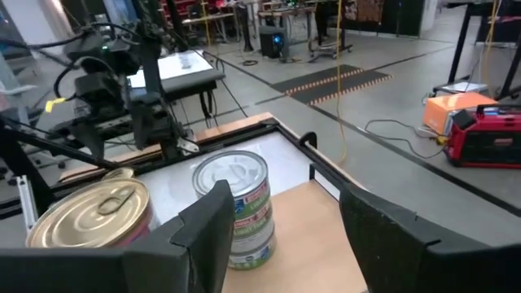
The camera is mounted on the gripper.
Which ways, and how much each, should the gripper shift so its fingertips land on the gold lid @ (94,216) (cm)? 14.7 left, then 6.9 down, then 8.0 forward
Is the gripper's aim off the tin @ (238,167) by no more than 3 cm? Answer yes or no. No
